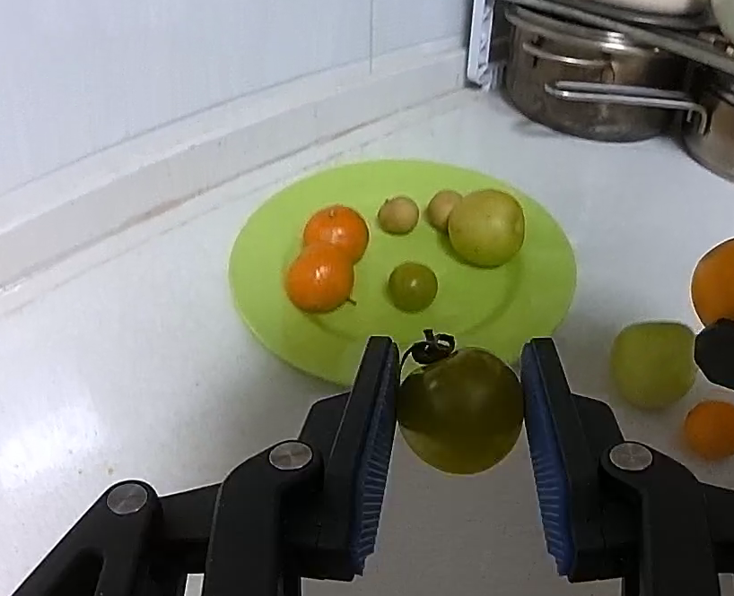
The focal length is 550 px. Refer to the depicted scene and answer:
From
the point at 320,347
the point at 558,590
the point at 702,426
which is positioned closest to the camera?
the point at 558,590

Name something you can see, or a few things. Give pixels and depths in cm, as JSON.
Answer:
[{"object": "pear", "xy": [485, 228], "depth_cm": 32.7}, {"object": "green apple", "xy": [651, 363], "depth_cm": 24.6}, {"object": "green fruit", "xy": [411, 287], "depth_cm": 31.4}, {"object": "dark green tomato", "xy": [460, 412], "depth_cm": 10.7}, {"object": "lime green plate", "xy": [528, 314], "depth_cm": 30.8}, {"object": "small orange", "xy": [714, 427], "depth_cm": 22.8}]

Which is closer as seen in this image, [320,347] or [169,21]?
[320,347]

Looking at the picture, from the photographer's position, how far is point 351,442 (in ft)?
0.291

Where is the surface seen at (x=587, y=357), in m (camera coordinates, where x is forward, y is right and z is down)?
(0.300, 0.125, 0.037)

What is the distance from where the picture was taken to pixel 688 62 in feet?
1.458

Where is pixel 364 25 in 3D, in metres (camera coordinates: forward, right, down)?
(0.465, -0.008, -0.250)

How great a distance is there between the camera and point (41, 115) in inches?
12.72

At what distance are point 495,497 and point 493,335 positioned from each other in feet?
0.310

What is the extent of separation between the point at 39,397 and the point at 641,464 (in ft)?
1.065

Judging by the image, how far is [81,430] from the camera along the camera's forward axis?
0.273 meters

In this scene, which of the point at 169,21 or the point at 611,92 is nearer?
the point at 169,21

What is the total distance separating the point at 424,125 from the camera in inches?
20.31

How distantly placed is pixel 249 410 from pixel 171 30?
0.894 ft

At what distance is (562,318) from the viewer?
29.7 centimetres

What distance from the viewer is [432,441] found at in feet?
0.361

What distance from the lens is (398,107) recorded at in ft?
1.742

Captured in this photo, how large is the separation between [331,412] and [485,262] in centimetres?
25.6
